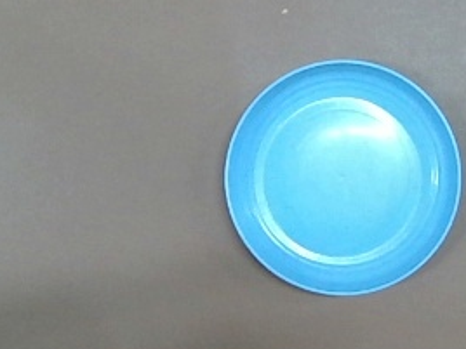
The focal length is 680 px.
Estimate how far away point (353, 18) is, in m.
0.58
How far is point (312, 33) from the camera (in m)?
0.58
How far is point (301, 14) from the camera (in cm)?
58.2
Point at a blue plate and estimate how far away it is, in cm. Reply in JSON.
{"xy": [343, 164], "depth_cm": 58.0}
